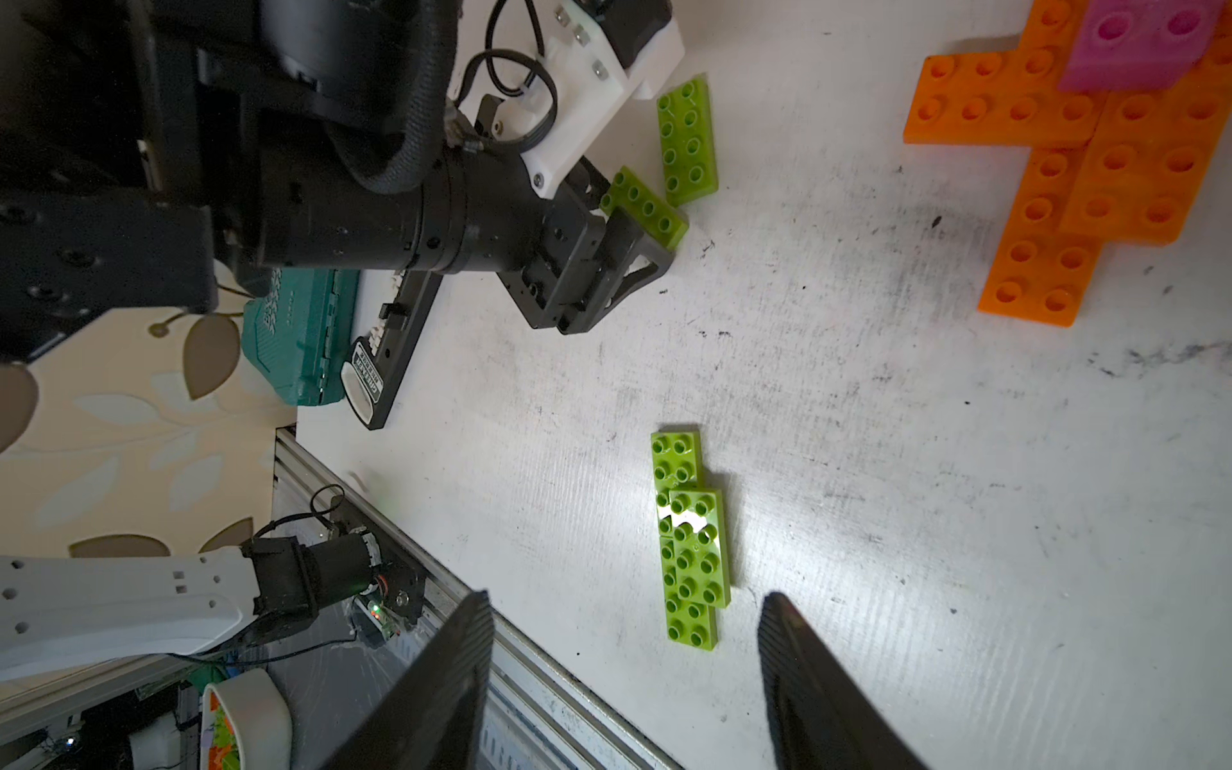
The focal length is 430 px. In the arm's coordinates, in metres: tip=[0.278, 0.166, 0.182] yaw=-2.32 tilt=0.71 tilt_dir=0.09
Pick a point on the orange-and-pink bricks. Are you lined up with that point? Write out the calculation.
Orange-and-pink bricks: pixel (1120, 173)
Spot straight below the gripper: (796, 469)
Gap right in the image ≈ 0.116 m
Gap up in the image ≈ 0.120 m
Image right, in the arm's axes = (cos(yaw), sin(yaw)) = (cos(-2.32), sin(-2.32)) = (-0.681, -0.732)
Image up, in the arm's axes = (-sin(yaw), cos(yaw)) = (0.732, -0.681)
Move = gap right × image right + gap up × image up = 0.116 × (-0.681, -0.732) + 0.120 × (0.732, -0.681) = (0.009, -0.167) m
Goal = tip + move = (0.278, 0.166) + (0.009, -0.167) = (0.287, -0.001) m
Length of the move = √(0.009² + (-0.167)²) = 0.167 m
Lined up (within 0.02 m)? 0.167 ≥ 0.02, so no
